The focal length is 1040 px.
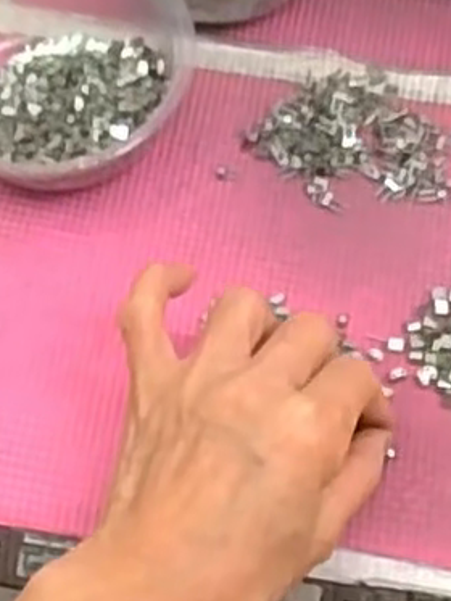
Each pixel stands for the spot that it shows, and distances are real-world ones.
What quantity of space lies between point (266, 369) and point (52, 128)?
158 millimetres

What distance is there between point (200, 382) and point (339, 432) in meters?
0.05

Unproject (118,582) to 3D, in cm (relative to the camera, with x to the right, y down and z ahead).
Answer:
(-3.3, 8.5, 30.8)

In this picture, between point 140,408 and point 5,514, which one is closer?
point 140,408

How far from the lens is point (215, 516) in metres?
0.31

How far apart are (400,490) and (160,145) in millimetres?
180

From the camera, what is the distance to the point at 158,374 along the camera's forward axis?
1.126 ft

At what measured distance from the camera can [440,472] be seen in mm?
383

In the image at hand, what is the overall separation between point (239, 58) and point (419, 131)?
0.09 metres

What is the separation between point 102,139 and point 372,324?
12.9 centimetres

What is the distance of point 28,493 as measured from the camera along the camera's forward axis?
389mm

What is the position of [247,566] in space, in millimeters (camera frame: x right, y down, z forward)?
(6, 80, 308)

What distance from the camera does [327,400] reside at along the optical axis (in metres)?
0.33

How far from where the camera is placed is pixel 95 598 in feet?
1.00

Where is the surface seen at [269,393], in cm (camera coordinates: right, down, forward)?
(1.4, 2.9, 32.0)

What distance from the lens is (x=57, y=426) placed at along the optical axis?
1.322 ft

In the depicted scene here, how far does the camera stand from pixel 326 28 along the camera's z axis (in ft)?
1.58

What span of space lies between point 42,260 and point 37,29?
0.11 m

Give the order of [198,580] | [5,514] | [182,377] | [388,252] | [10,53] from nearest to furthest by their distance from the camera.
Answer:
[198,580] → [182,377] → [5,514] → [388,252] → [10,53]

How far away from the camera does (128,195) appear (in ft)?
1.47

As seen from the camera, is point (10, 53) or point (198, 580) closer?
point (198, 580)

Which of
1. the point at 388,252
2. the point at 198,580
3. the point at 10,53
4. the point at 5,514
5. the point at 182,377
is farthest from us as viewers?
the point at 10,53
